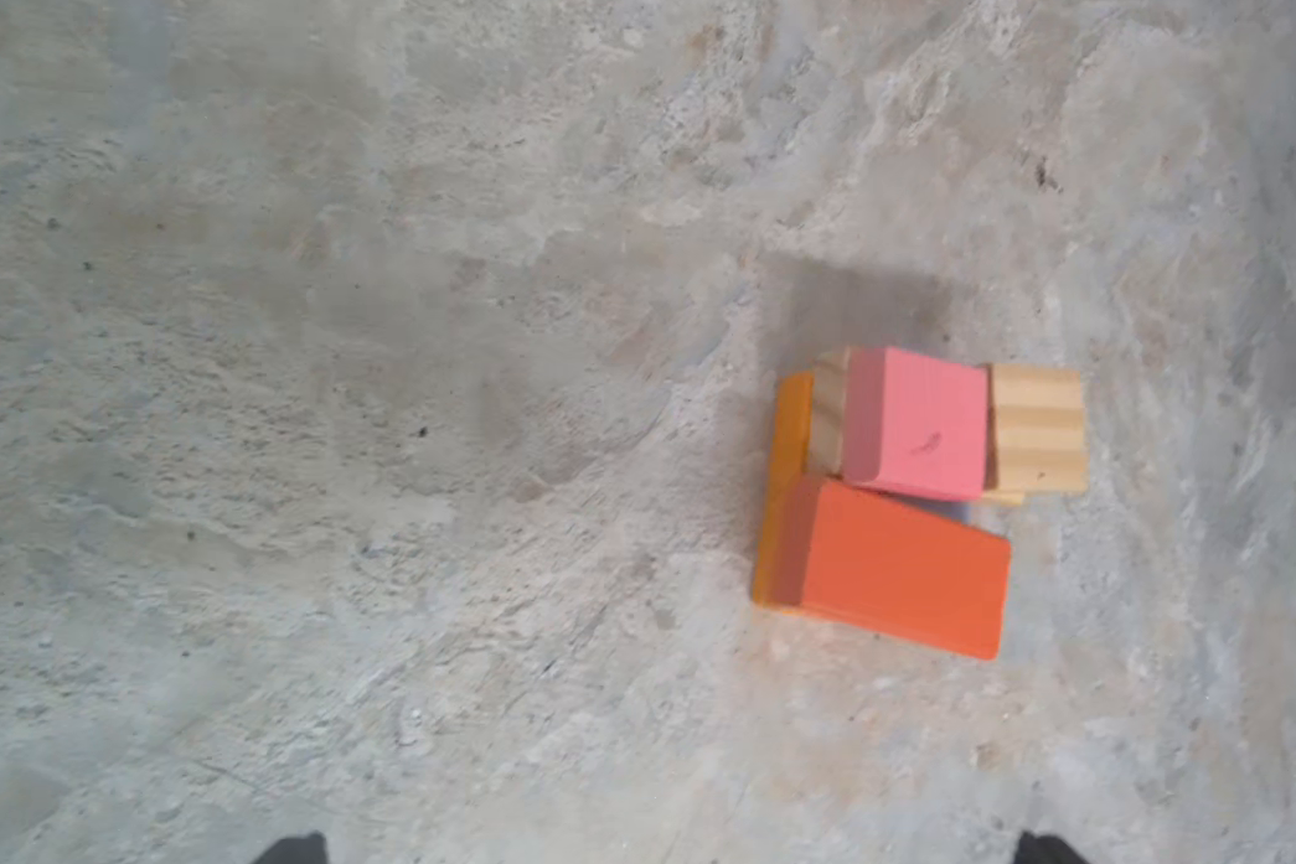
Query: To get the pink block @ (x=914, y=402) more centred, should the arm rotate the camera a bit right?
Result: Yes
Query: Which side of the image has the orange block @ (x=881, y=567) in it, right or left?
Result: Right
Query: With y measured upward from the image's bottom edge, which of the orange block @ (x=881, y=567) or the pink block @ (x=914, y=402) comes first when sorting by y ascending?
Result: The orange block
